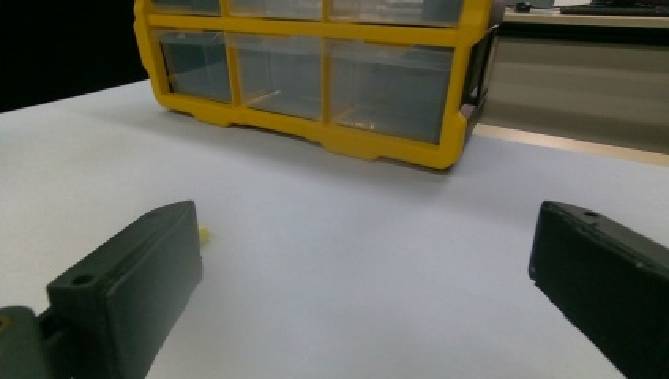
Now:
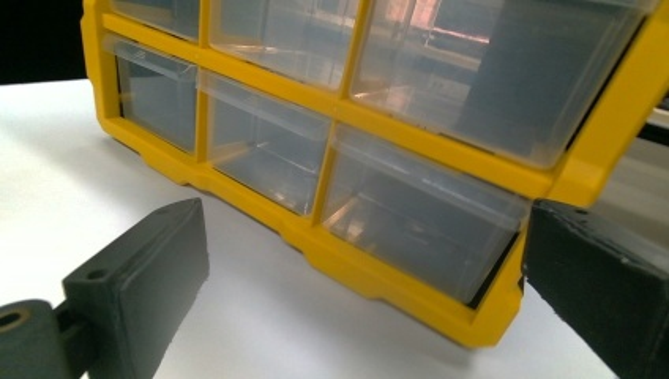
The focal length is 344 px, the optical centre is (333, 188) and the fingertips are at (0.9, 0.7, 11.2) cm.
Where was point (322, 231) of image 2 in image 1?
[333, 125]
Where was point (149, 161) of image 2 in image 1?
[200, 117]
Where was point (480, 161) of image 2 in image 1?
[417, 33]
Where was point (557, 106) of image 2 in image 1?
out of view
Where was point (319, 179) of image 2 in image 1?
[321, 83]
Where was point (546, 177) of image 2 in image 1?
[454, 29]
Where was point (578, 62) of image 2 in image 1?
out of view
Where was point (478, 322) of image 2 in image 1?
[442, 146]
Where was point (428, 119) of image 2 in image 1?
[383, 18]
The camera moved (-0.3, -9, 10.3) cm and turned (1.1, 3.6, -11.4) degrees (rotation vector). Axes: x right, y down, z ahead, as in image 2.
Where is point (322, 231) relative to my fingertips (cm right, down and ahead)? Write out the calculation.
Same point in image 1: (333, 125)
Lens distortion: small
Corrected for the turn = (333, 125) rotated by (-1.1, -3.6, 11.4) degrees = (323, 131)
Shift in y = 131 - 231 = -100 px
Pixels from centre = 131 - 188 = -57 px
Depth = (focal length * move down - pixels from centre * move ahead) / shift = (344 * (-9) - (-57) * 10.3) / (-100) = (-3096 - (-587.1)) / (-100) = -2508.9 / (-100) = 25.1 cm
Right of the camera = (x - centre x) * depth / focal length = (322 - 333) * 25.1 / 344 = -0.8 cm
Down from the camera = (y - centre y) * depth / focal length = (231 - 188) * 25.1 / 344 = 3.1 cm
From the fingertips = (right, down, depth) - fingertips = (-0.8, 3.1, 25.1) - (0.9, 0.7, 11.2) = (-1.7, 2.4, 13.9) cm
Between the fingers? no
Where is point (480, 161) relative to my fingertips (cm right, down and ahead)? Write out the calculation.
Same point in image 1: (417, 33)
Lens distortion: small
Corrected for the turn = (417, 33) rotated by (-1.1, -3.6, 11.4) degrees = (421, 60)
Shift in y = 60 - 161 = -101 px
Pixels from centre = 60 - 188 = -128 px
Depth = (focal length * move down - pixels from centre * move ahead) / shift = (344 * (-9) - (-128) * 10.3) / (-101) = (-3096 - (-1318.4)) / (-101) = -1777.6 / (-101) = 17.6 cm
Right of the camera = (x - centre x) * depth / focal length = (480 - 333) * 17.6 / 344 = 7.5 cm
Down from the camera = (y - centre y) * depth / focal length = (161 - 188) * 17.6 / 344 = -1.4 cm
From the fingertips = (right, down, depth) - fingertips = (7.5, -1.4, 17.6) - (0.9, 0.7, 11.2) = (6.6, -2.1, 6.4) cm
Between the fingers? no
